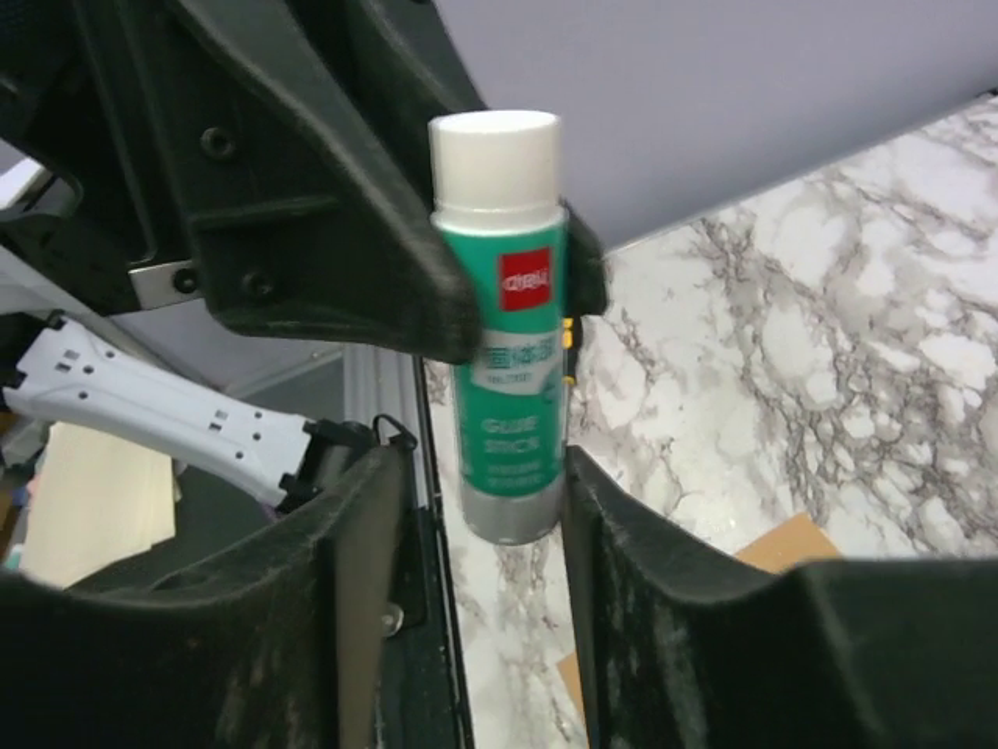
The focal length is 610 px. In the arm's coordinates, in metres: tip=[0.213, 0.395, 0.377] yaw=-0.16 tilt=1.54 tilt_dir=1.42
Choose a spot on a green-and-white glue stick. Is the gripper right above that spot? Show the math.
Green-and-white glue stick: at (501, 214)
Spot straight below the gripper: (479, 459)
Gap right in the image ≈ 0.031 m
Gap up in the image ≈ -0.008 m (measured parallel to the ground, though from here the point appears above the landing spot)
Image right, in the arm's axes = (cos(yaw), sin(yaw)) = (cos(-0.16), sin(-0.16)) = (0.987, -0.159)
Image up, in the arm's axes = (-sin(yaw), cos(yaw)) = (0.159, 0.987)
Move = gap right × image right + gap up × image up = 0.031 × (0.987, -0.159) + (-0.008) × (0.159, 0.987) = (0.029, -0.013) m
Goal = tip + move = (0.213, 0.395) + (0.029, -0.013) = (0.242, 0.382) m
Length of the move = √(0.029² + (-0.013)²) = 0.032 m
Lined up (within 0.02 m)? 0.032 ≥ 0.02, so no
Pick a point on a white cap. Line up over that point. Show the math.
White cap: at (496, 159)
Spot straight below the gripper: (479, 459)
Gap right in the image ≈ 0.032 m
Gap up in the image ≈ -0.005 m (measured parallel to the ground, though from here the point appears above the landing spot)
Image right, in the arm's axes = (cos(yaw), sin(yaw)) = (cos(-0.16), sin(-0.16)) = (0.987, -0.159)
Image up, in the arm's axes = (-sin(yaw), cos(yaw)) = (0.159, 0.987)
Move = gap right × image right + gap up × image up = 0.032 × (0.987, -0.159) + (-0.005) × (0.159, 0.987) = (0.031, -0.010) m
Goal = tip + move = (0.213, 0.395) + (0.031, -0.010) = (0.244, 0.385) m
Length of the move = √(0.031² + (-0.010)²) = 0.033 m
Lined up to begin with (within 0.02 m)? 0.033 ≥ 0.02, so no
